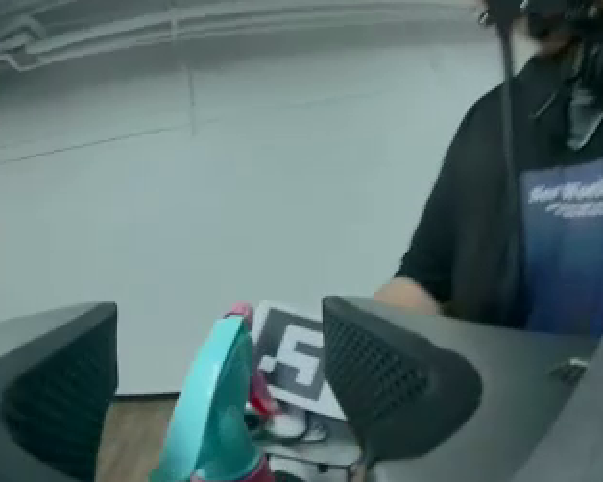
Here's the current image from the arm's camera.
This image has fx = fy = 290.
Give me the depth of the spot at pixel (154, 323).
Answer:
about 2.26 m
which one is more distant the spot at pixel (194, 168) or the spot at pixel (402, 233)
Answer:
the spot at pixel (402, 233)
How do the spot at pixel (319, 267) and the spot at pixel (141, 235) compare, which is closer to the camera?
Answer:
the spot at pixel (141, 235)
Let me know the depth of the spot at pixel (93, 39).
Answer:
about 1.51 m
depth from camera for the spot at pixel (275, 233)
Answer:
about 2.47 m
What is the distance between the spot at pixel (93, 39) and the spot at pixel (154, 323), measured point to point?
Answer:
about 2.46 m
